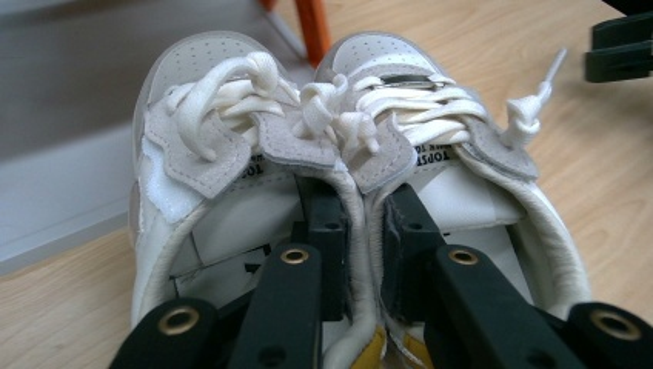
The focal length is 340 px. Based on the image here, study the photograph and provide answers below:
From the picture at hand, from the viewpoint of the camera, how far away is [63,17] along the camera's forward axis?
0.262m

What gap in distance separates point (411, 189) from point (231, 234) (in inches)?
2.11

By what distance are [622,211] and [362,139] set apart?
0.809ft

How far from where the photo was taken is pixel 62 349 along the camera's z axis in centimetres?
15.7

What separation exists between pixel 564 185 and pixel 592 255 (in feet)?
0.175

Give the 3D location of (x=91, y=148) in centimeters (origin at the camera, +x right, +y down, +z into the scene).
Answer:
(-14.6, -2.3, 20.6)

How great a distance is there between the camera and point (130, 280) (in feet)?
0.578

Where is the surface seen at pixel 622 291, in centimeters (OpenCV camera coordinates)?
(18.2, 6.6, 20.4)

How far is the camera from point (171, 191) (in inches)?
3.49

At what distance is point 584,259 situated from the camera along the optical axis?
0.212 meters

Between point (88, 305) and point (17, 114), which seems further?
point (17, 114)

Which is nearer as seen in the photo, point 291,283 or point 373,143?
point 291,283

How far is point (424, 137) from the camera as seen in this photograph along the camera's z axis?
0.326 ft

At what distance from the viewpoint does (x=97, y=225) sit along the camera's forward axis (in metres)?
0.181

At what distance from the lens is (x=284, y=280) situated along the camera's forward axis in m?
0.063

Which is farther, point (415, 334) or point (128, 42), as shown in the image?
point (128, 42)

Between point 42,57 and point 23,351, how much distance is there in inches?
7.83
